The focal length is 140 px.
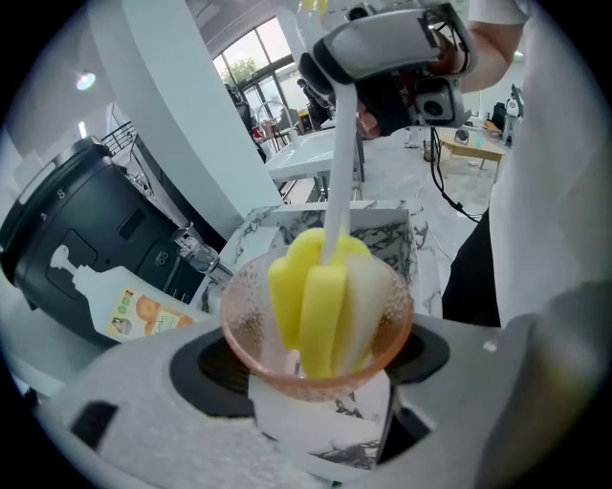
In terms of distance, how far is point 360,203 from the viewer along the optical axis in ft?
0.980

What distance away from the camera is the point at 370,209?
281 mm

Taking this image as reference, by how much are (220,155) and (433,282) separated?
0.524 meters

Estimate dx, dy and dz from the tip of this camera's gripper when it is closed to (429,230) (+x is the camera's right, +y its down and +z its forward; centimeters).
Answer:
(19.9, -7.3, 9.7)

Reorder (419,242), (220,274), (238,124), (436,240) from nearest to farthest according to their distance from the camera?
1. (419,242)
2. (220,274)
3. (238,124)
4. (436,240)

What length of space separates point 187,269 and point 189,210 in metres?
0.451

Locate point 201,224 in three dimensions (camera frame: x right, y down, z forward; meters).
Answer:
(-0.703, -0.111, 0.807)

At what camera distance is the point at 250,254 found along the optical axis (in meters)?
0.369

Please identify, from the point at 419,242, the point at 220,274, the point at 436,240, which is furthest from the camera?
the point at 436,240

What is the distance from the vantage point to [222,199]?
1.209 ft

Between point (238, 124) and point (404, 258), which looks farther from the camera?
point (238, 124)

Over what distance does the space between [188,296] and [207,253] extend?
0.464 meters

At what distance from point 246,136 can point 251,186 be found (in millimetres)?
173

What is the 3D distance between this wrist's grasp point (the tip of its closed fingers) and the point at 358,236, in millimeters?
280

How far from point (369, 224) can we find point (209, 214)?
0.529 meters

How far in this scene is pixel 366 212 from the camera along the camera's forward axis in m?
0.291

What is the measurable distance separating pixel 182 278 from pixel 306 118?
13.977 feet

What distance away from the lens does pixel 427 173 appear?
4.987 ft

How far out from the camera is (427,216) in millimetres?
1140

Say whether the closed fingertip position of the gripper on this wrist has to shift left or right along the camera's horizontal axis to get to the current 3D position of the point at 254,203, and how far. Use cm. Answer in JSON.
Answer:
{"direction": "left", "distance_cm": 19.1}

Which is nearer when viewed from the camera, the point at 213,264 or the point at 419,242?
the point at 213,264

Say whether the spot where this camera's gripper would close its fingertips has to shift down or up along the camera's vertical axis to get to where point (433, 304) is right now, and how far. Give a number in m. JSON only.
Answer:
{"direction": "down", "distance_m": 0.026}

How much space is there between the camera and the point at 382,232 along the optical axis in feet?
1.041

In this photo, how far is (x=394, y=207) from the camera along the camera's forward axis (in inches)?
10.25

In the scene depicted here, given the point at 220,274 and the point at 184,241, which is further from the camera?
the point at 220,274

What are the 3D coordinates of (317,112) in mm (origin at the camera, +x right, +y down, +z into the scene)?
(202, -3126, 2770)

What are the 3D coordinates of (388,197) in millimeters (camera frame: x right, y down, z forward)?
(879, -500, 1452)
